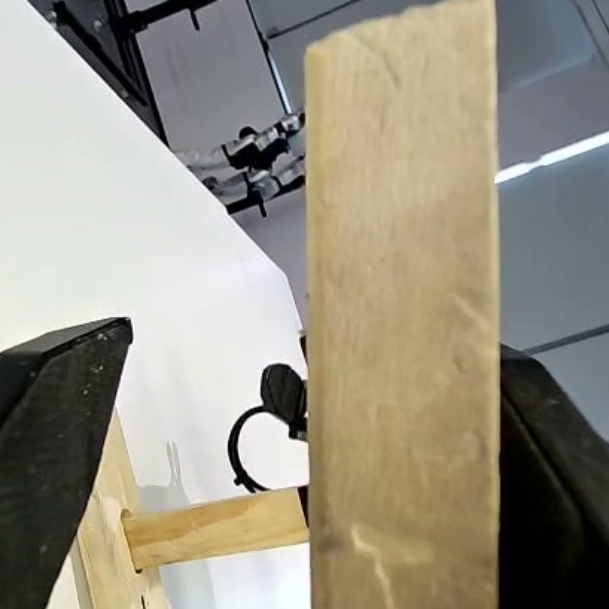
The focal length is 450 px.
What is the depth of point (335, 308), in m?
0.060
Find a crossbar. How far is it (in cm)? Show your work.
Pixel: (213, 521)
Opposite edges: (211, 502), (219, 557)
Apparent span = √((219 - 211)² + (557 - 502)²) = 56 px
Real span ≈ 2.9 cm
Depth = focal length · real span / apparent span = 450 · 2.9 / 56 = 23.3 cm
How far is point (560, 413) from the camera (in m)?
0.061
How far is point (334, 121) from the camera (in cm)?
6.2
